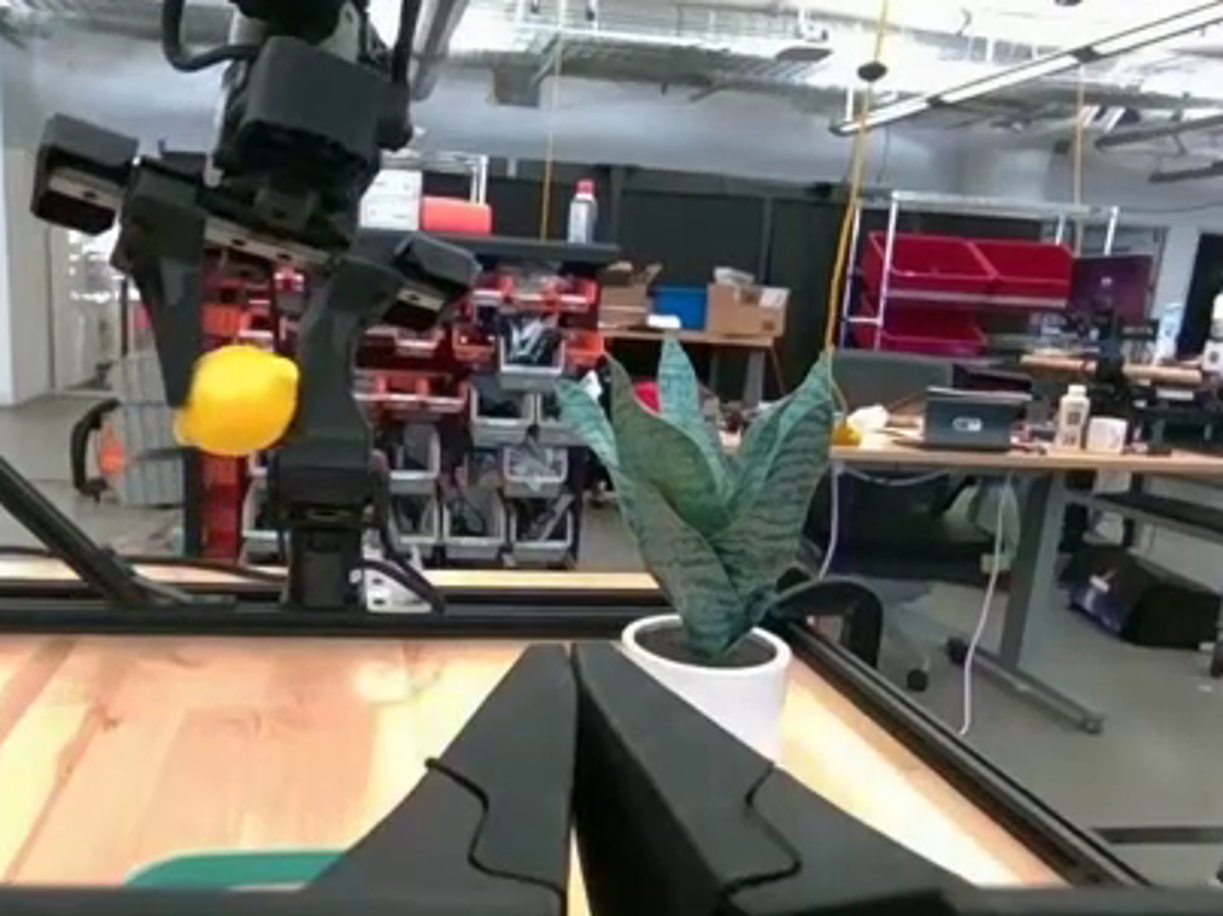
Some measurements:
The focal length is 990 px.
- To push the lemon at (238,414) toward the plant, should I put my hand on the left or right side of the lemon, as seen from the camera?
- Left.
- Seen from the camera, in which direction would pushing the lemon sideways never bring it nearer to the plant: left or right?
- Left.
